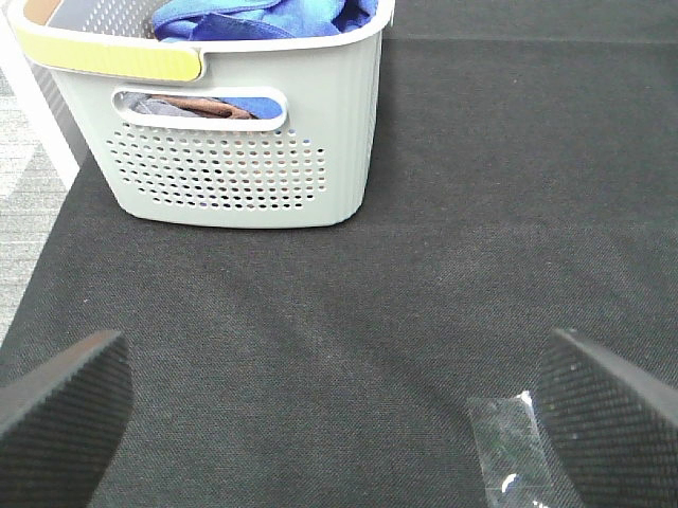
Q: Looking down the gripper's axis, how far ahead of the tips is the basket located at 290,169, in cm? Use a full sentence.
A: The forward distance from the fingertips along the approach axis to the basket located at 290,169 is 30.3 centimeters.
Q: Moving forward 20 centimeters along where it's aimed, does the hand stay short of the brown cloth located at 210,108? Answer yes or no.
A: Yes.
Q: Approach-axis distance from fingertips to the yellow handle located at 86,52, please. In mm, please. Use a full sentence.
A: Along where the gripper points, the separation between its tips and the yellow handle located at 86,52 is 252 millimeters.
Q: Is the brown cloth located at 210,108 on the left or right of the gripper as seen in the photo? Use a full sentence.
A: Horizontally, the brown cloth located at 210,108 is offset from the gripper to the left.
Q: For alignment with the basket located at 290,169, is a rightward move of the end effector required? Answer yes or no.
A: No.
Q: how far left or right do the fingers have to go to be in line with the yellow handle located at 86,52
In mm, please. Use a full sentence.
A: The sideways correction needed to align the end effector with the yellow handle located at 86,52 is 154 millimeters left.
